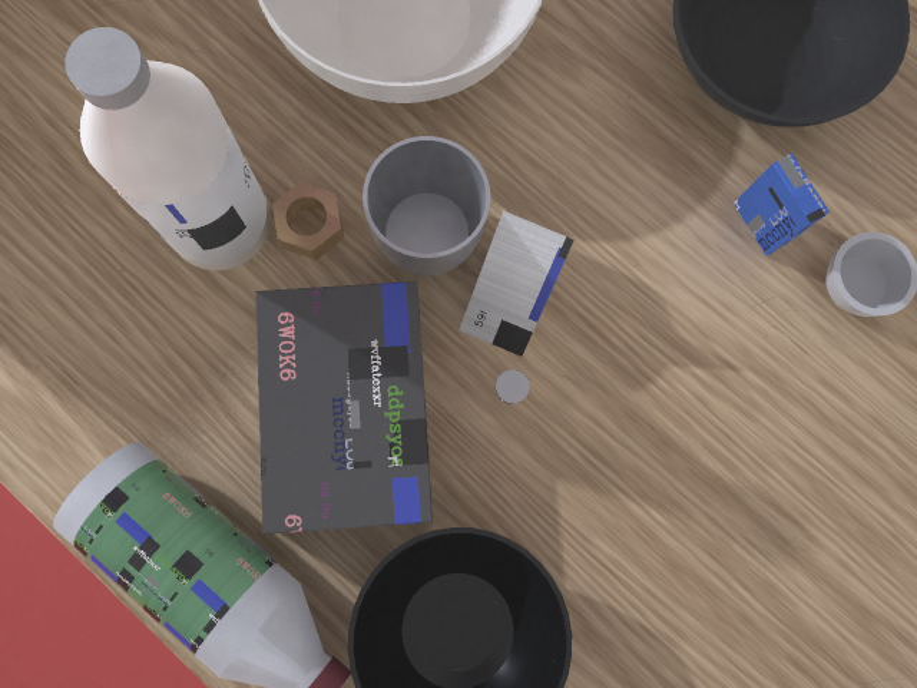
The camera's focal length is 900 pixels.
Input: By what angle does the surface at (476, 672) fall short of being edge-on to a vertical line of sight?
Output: 82 degrees
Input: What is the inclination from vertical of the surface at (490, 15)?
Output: 46 degrees
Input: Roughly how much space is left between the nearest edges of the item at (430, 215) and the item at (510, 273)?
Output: 0.7 centimetres
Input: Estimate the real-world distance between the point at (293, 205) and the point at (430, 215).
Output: 8.4 centimetres
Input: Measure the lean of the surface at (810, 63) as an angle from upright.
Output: 82 degrees
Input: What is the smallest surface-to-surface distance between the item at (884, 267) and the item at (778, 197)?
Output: 2.5 centimetres
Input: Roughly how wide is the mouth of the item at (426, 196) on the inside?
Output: 6.5 centimetres
